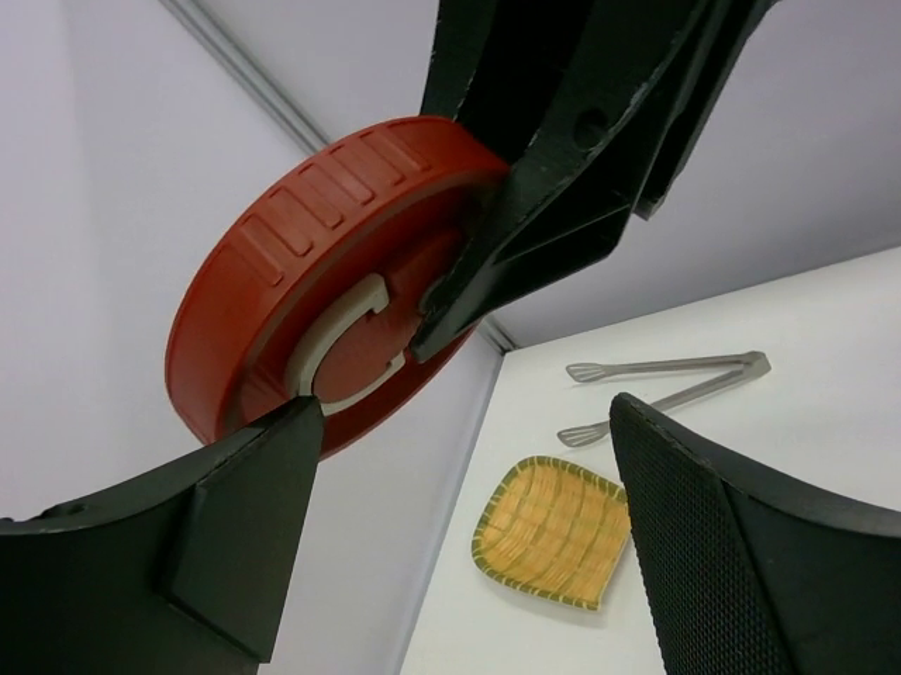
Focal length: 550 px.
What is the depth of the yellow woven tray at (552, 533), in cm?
65.2
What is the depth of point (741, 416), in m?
0.619
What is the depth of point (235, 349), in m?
0.111
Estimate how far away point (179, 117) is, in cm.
68.0
